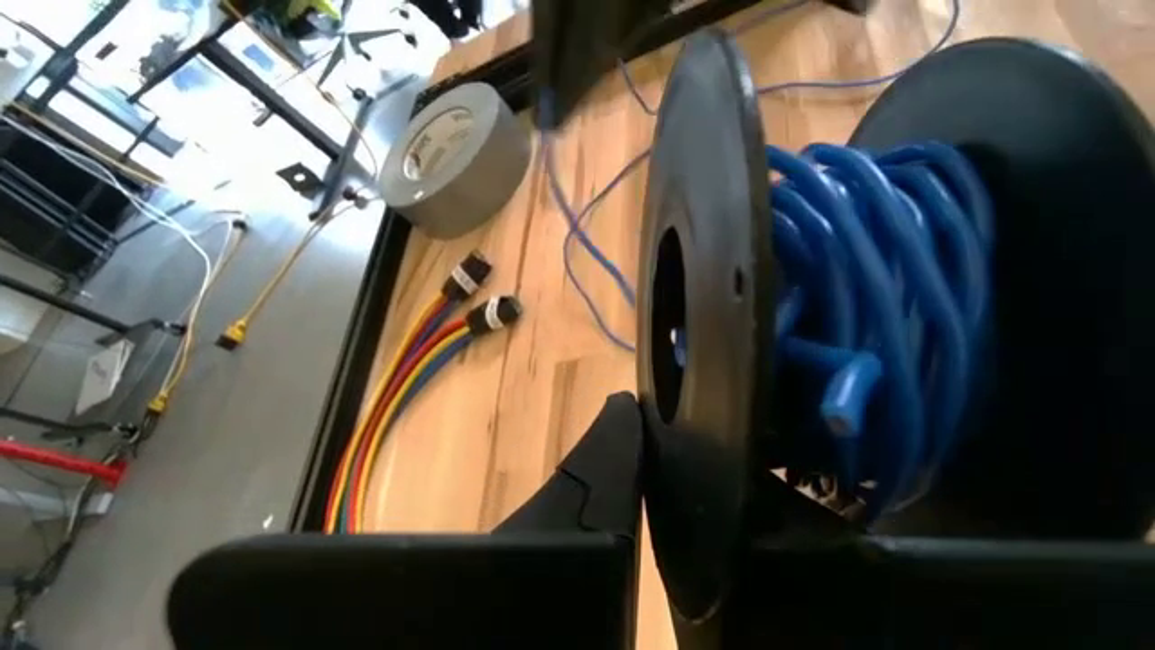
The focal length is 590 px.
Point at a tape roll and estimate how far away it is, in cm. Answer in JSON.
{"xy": [443, 152], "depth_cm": 51.7}
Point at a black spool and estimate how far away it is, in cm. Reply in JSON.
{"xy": [704, 307], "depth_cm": 7.1}
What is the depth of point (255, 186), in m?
3.372
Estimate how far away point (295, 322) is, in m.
2.312
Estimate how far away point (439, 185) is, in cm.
47.2
